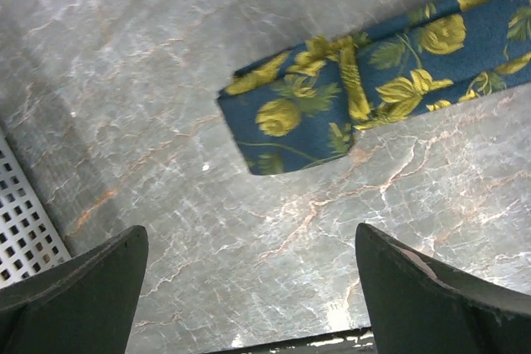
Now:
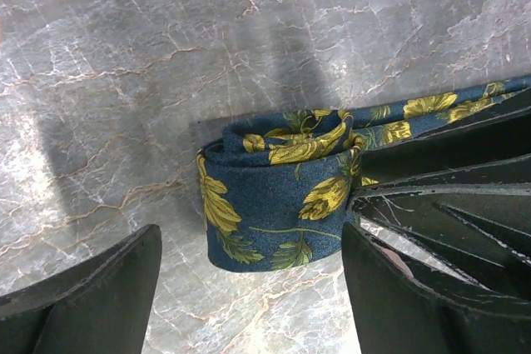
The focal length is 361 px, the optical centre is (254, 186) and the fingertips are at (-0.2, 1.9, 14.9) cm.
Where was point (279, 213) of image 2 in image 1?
[248, 130]
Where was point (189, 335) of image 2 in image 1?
[253, 228]
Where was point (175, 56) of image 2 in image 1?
[202, 20]
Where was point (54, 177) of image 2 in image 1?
[149, 118]
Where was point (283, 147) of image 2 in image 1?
[236, 82]
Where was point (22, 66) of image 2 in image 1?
[121, 53]
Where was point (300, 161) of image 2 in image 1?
[248, 90]
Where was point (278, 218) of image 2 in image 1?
[250, 134]
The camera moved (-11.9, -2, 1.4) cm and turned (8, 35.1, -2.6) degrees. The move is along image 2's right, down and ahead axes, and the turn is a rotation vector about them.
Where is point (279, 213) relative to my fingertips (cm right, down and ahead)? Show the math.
Match in image 1: (248, 130)
Lens distortion: small
With the camera's turn undone = (248, 130) rotated by (-8, -35.1, 2.6) degrees = (-5, 169)
Parallax in x = -5 - 279 = -284 px
Pixels from centre = -5 - 254 = -259 px
Depth = (focal length * move right - pixels from centre * move ahead) / parallax = (361 * (-11.9) - (-259) * 1.4) / (-284) = (-4295.9 - (-362.6)) / (-284) = -3933.3 / (-284) = 13.8 cm
Right of the camera = (x - centre x) * depth / focal length = (279 - 254) * 13.8 / 361 = 1.0 cm
Down from the camera = (y - centre y) * depth / focal length = (213 - 186) * 13.8 / 361 = 1.0 cm
From the fingertips = (right, down, depth) - fingertips = (1.0, 1.0, 13.8) - (-0.2, 1.9, 14.9) = (1.2, -0.9, -1.1) cm
Would closing now pinch that exact spot? maybe
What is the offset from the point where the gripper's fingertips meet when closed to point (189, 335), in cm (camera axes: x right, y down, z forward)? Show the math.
Match in image 1: (253, 228)
Lens distortion: small
With the camera's turn undone = (253, 228) rotated by (-8, -35.1, 2.6) degrees = (-10, 292)
Parallax in x = -10 - 189 = -199 px
Pixels from centre = -10 - 254 = -264 px
Depth = (focal length * move right - pixels from centre * move ahead) / parallax = (361 * (-11.9) - (-264) * 1.4) / (-199) = (-4295.9 - (-369.6)) / (-199) = -3926.3 / (-199) = 19.7 cm
Right of the camera = (x - centre x) * depth / focal length = (189 - 254) * 19.7 / 361 = -3.5 cm
Down from the camera = (y - centre y) * depth / focal length = (335 - 186) * 19.7 / 361 = 8.1 cm
From the fingertips = (right, down, depth) - fingertips = (-3.5, 8.1, 19.7) - (-0.2, 1.9, 14.9) = (-3.3, 6.2, 4.8) cm
Would closing now pinch that exact spot? no
